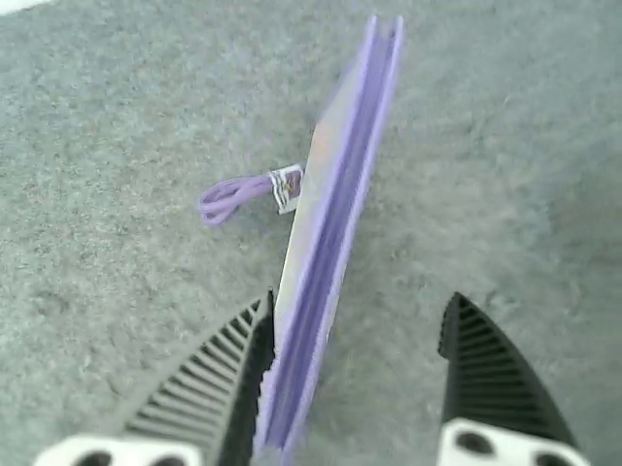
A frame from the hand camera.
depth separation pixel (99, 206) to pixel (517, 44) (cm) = 4.4
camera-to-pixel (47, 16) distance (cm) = 27.8
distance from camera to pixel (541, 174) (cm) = 29.9
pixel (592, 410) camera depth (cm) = 27.9
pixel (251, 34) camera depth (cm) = 29.0
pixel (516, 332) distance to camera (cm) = 28.0
